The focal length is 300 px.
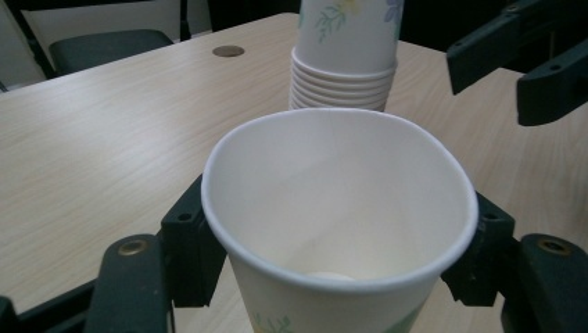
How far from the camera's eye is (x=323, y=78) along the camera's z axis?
0.615ft

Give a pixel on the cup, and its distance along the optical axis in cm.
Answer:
(340,222), 10.8 cm

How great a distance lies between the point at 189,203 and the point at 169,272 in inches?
0.67

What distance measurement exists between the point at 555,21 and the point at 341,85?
116 millimetres

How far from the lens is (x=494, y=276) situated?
70 millimetres

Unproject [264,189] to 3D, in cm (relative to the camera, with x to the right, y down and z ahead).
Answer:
(-0.9, 0.7, 9.3)

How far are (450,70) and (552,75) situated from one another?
0.048m

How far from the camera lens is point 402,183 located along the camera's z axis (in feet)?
0.290

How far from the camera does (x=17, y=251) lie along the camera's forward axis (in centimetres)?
19.4

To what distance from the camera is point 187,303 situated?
7.6 centimetres

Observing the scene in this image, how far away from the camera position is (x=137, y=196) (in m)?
0.235

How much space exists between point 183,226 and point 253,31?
540 millimetres

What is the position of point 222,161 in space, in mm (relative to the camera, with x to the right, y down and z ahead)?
(-19, -1, 78)

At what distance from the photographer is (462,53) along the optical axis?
0.494ft

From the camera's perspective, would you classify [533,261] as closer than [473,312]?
Yes

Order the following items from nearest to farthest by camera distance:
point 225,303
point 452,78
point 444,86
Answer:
point 452,78
point 225,303
point 444,86

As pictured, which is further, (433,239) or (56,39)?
(56,39)

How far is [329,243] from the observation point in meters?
0.115
